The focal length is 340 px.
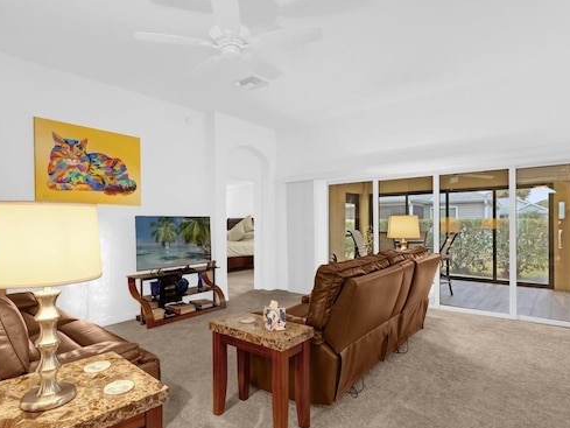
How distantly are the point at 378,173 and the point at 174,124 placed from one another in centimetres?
312

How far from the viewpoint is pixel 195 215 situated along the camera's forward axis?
16.9 ft

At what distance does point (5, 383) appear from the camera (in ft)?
4.00

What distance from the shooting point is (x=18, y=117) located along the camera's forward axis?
350 centimetres

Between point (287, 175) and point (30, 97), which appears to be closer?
point (30, 97)

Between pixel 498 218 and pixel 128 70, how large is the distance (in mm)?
4986

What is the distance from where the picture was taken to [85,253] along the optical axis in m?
1.11

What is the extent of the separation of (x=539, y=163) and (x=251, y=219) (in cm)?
675

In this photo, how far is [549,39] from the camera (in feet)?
11.6

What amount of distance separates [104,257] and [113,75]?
2159 mm

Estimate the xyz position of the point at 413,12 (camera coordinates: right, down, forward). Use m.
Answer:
(1.06, -1.67, 2.99)

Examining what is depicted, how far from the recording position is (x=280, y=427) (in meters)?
1.82

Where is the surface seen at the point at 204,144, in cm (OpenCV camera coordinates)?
(-128, -109, 539)

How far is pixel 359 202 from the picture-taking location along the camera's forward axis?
5.83 meters

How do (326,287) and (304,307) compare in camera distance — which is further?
(304,307)

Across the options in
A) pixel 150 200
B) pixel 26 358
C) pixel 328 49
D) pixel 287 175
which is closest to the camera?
pixel 26 358

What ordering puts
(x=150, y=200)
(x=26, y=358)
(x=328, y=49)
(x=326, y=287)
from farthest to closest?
(x=150, y=200)
(x=328, y=49)
(x=326, y=287)
(x=26, y=358)

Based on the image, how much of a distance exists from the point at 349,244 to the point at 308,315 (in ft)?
12.6

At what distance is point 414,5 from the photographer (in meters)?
2.89

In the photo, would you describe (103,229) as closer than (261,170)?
Yes

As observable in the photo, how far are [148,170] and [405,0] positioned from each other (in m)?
3.49

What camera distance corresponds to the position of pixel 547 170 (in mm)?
4424

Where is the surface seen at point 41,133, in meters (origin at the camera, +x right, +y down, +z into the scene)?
(-2.65, -0.87, 3.63)
